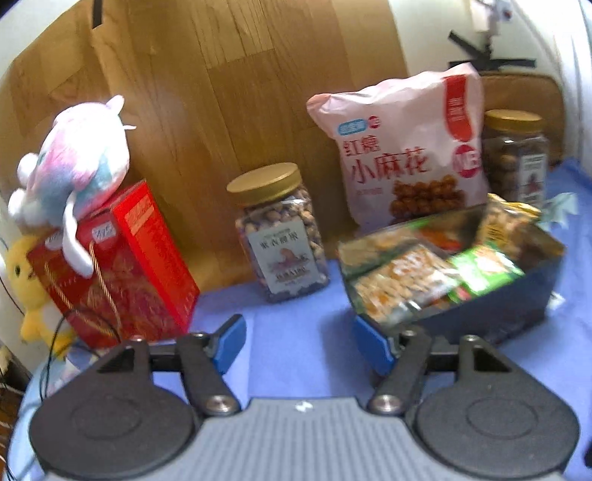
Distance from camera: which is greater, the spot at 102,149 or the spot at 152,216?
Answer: spot at 152,216
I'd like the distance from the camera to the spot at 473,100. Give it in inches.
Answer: 11.2
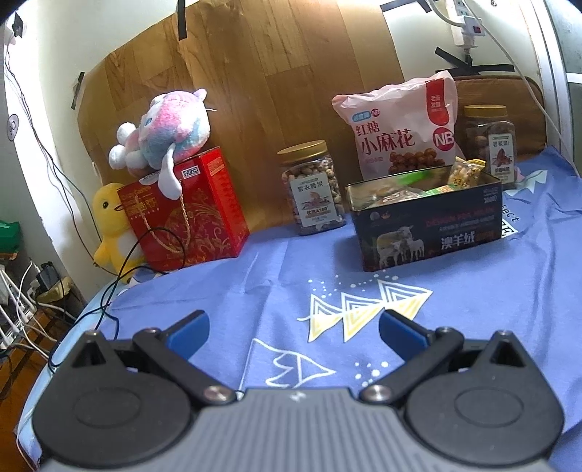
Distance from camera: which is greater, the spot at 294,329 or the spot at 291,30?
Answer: spot at 291,30
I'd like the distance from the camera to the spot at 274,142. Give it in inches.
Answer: 20.0
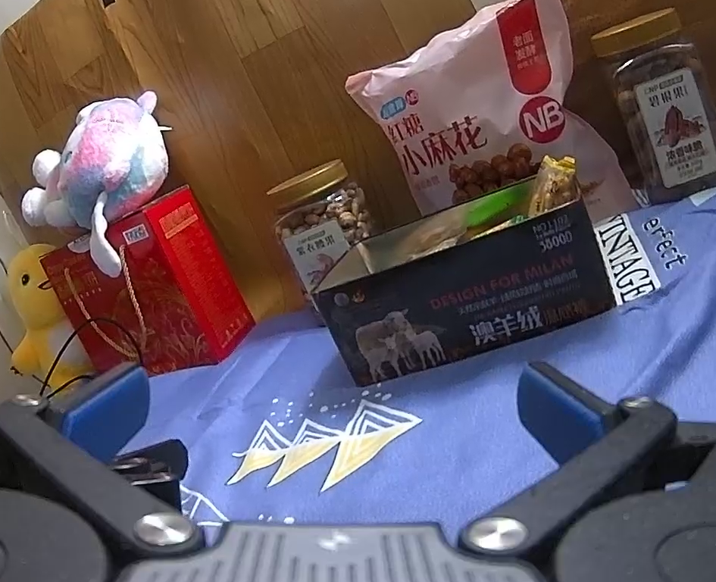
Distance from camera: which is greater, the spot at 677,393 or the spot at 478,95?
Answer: spot at 478,95
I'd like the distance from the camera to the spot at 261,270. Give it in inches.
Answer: 28.4
